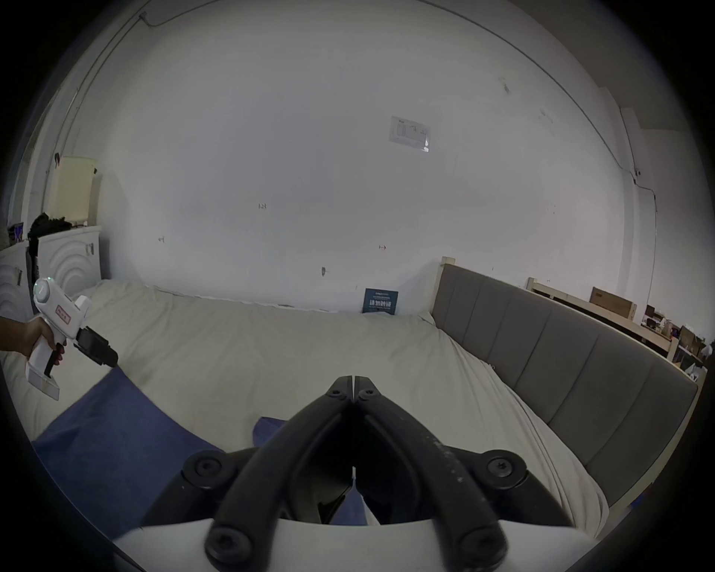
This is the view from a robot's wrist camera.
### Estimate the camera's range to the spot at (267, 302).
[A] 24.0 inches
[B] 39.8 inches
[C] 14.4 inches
B

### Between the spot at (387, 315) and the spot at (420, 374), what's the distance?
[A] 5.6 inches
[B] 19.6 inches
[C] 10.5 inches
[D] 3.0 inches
B

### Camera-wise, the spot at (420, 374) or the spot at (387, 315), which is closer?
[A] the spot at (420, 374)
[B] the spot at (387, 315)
A

